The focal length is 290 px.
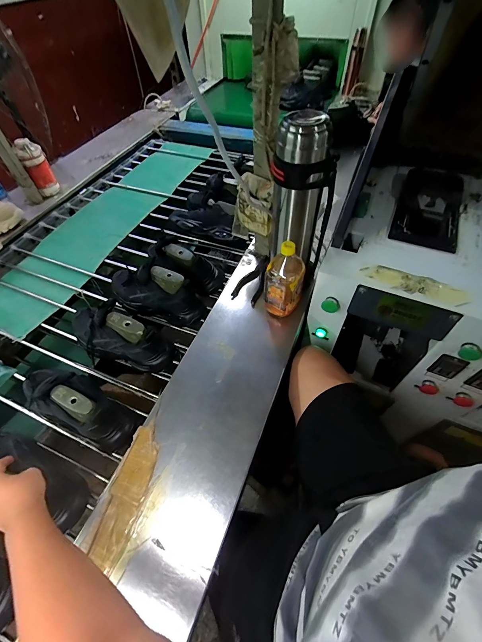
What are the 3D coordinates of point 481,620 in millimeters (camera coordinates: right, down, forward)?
(148, 185, 177)

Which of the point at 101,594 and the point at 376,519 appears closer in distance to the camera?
the point at 101,594

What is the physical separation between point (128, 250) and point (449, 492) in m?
1.081

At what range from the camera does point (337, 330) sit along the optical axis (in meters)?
0.788

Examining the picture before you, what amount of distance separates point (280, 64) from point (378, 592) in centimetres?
78.7

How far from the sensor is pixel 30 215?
1220 mm

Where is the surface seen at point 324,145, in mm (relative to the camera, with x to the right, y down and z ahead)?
(161, -339, 556)

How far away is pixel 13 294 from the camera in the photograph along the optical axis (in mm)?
937

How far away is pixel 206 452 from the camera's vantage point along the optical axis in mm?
574

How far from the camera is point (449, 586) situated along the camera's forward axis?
204 millimetres

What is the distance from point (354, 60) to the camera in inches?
74.97

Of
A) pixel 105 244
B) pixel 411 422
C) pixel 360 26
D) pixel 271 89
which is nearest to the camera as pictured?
pixel 271 89

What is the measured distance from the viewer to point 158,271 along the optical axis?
0.747 m

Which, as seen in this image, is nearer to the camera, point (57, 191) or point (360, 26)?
point (57, 191)

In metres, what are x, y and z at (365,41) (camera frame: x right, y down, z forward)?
(0.787, -1.771, 1.823)

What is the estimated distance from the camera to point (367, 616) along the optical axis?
22.6 cm

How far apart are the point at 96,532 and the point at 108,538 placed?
0.083ft

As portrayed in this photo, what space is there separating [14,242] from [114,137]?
2.594ft

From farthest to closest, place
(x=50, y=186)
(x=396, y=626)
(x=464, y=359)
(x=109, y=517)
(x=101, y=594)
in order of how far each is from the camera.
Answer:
(x=50, y=186), (x=464, y=359), (x=109, y=517), (x=101, y=594), (x=396, y=626)

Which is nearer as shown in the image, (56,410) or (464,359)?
(56,410)

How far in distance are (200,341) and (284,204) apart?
381mm

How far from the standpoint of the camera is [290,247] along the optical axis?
0.630 m

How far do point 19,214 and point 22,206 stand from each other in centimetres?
15.3
